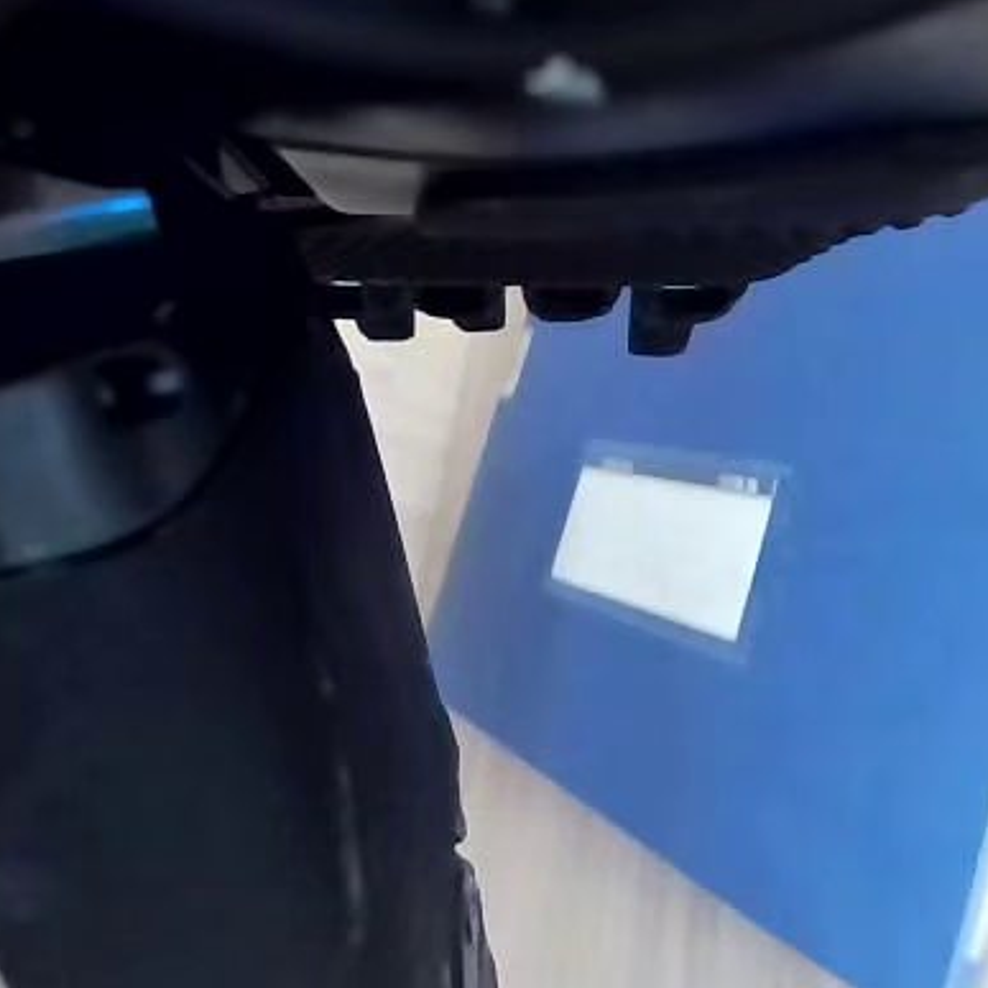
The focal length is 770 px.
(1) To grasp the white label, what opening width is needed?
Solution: 4.2 cm
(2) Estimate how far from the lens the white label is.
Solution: 24.0 cm
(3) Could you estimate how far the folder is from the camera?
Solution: 18.4 cm
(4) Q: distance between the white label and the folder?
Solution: 7.1 cm
